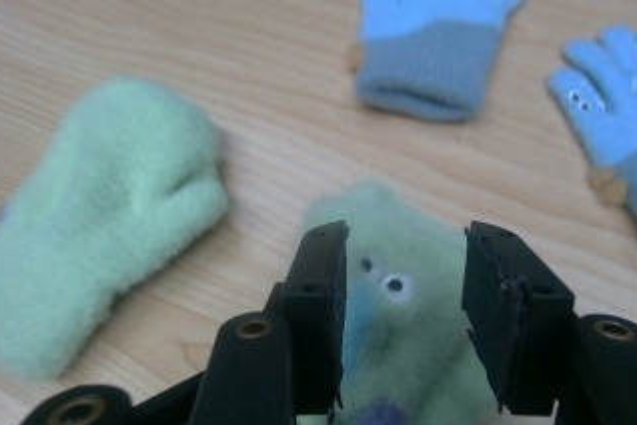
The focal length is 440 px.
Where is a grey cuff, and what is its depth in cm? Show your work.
Position in the image: (425, 67)
Opposite edges: (364, 57), (486, 78)
Size in pixels = √((486 − 364)² + (78 − 57)²) = 124 px
Actual size ≈ 5.7 cm
Depth = focal length × actual size / size in pixels = 440 × 5.7 / 124 = 20.2 cm
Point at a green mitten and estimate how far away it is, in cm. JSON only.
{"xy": [121, 195], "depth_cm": 15.7}
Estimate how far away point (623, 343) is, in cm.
6.4
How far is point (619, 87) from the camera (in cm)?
20.2
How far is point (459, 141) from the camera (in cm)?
19.8
